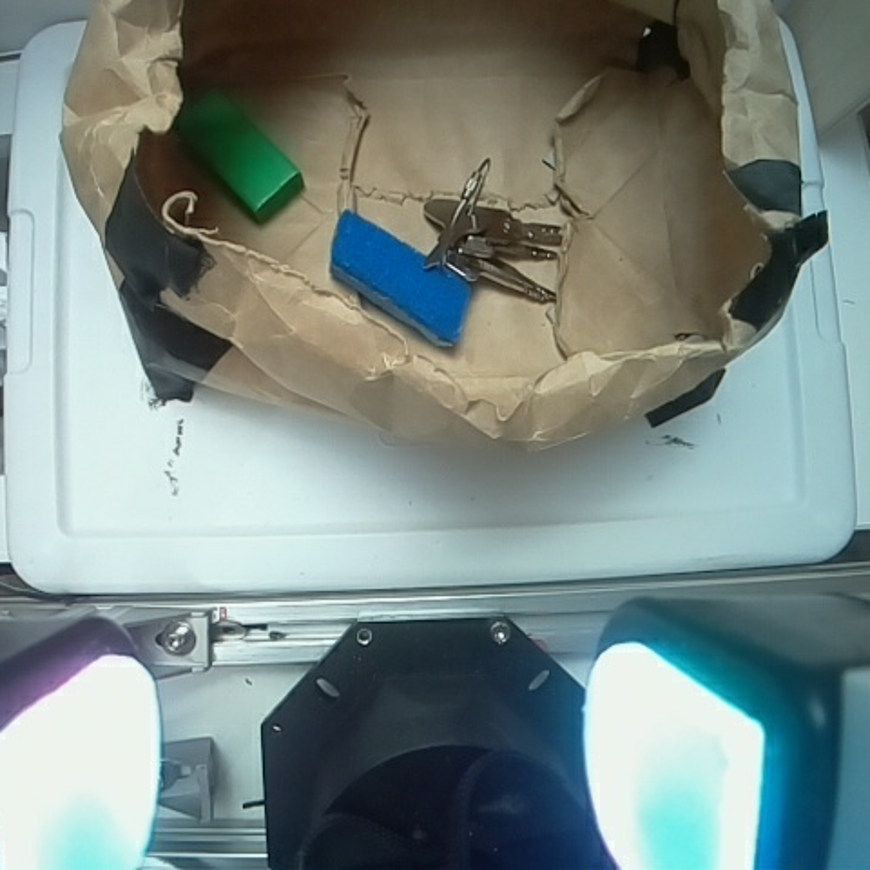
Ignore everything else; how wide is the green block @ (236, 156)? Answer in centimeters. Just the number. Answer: 3.0
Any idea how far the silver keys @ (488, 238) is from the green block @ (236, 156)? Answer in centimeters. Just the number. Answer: 12.5
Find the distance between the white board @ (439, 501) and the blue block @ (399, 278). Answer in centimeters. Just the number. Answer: 10.4
